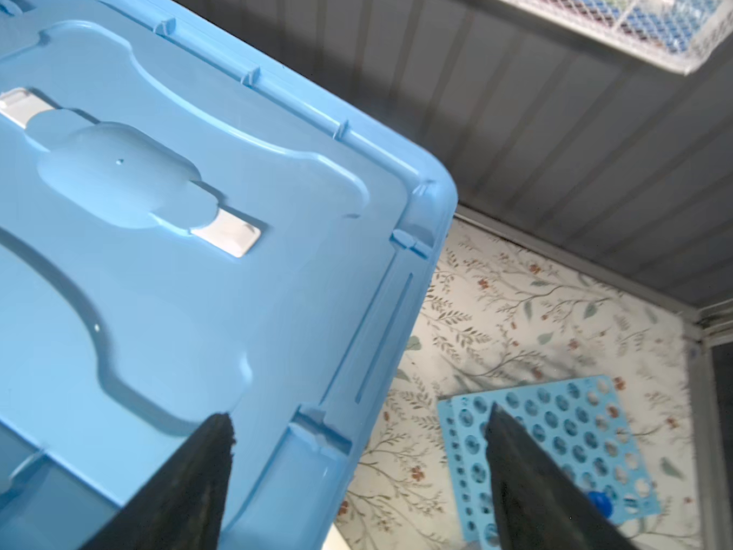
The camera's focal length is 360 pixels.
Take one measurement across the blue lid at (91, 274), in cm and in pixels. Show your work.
Actual size ≈ 23.5 cm
Opposite edges: (4, 424), (231, 36)
Apparent size = √((231 − 4)² + (424 − 36)²) = 450 px
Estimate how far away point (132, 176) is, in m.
0.185
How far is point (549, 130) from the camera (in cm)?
45.5
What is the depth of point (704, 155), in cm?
40.5
